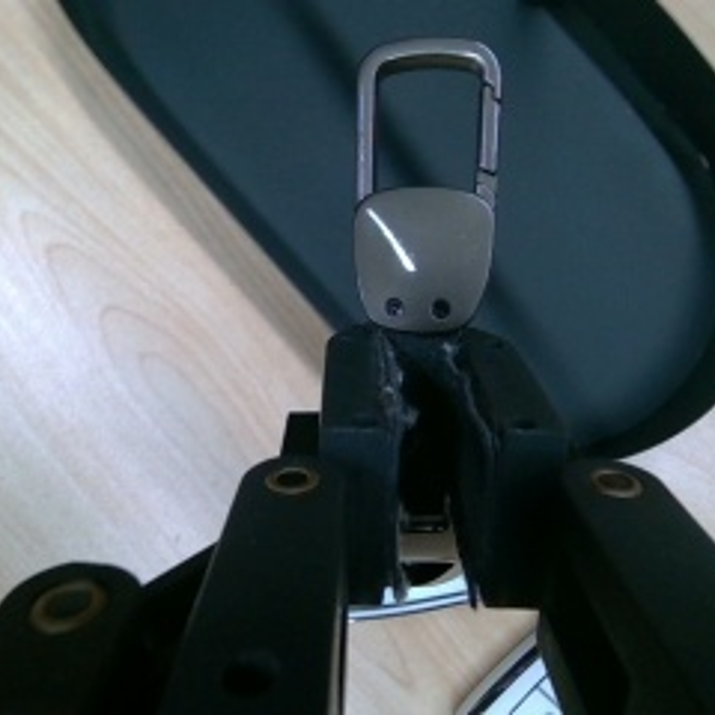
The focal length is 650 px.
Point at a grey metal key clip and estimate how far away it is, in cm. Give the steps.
Pixel: (421, 224)
Edge pixels: (423, 332), (430, 40)
Apparent span = √((430 - 423)² + (332 - 40)²) = 292 px
Physical span ≈ 5.2 cm
Distance = focal length × physical span / apparent span = 650 × 5.2 / 292 = 11.6 cm
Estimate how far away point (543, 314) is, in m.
0.24
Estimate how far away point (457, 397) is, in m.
0.09
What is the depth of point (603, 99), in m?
0.24
